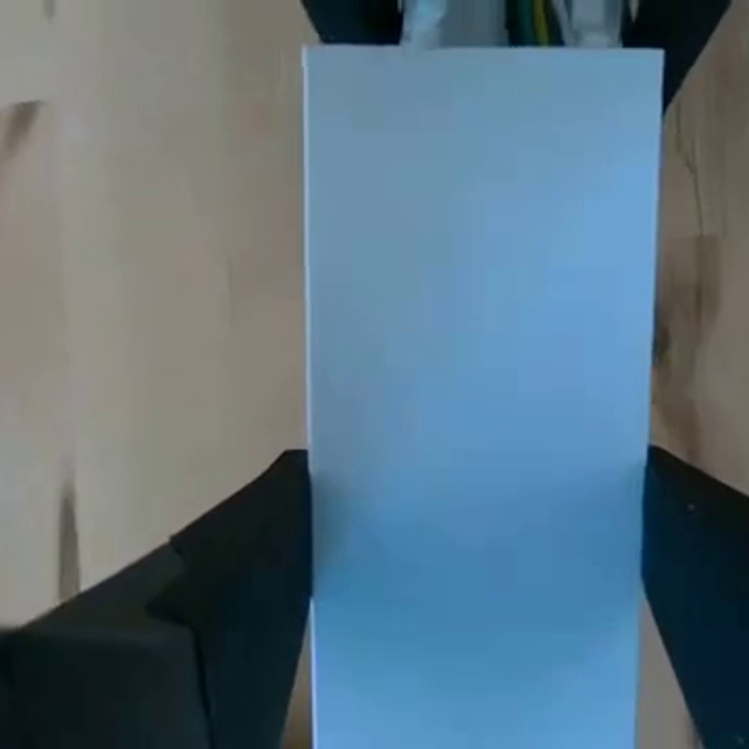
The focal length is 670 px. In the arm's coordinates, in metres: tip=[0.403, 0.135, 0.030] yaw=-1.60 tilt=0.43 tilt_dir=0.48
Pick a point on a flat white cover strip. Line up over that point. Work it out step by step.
Flat white cover strip: pixel (479, 375)
Spot straight below the gripper: (481, 489)
Error right in the picture ≈ 0.001 m
Error up in the picture ≈ 0.018 m
Picture right, in the arm's axes = (cos(yaw), sin(yaw)) = (cos(-1.60), sin(-1.60)) = (-0.029, -1.000)
Picture up, in the arm's axes = (-sin(yaw), cos(yaw)) = (1.000, -0.029)
Move = error right × picture right + error up × picture up = 0.001 × (-0.029, -1.000) + 0.018 × (1.000, -0.029) = (0.018, -0.002) m
New position = tip + move = (0.403, 0.135) + (0.018, -0.002) = (0.421, 0.133) m
Length of the move = √(0.018² + (-0.002)²) = 0.018 m
Already lined up (within 0.02 m)? 0.018 < 0.02, so yes
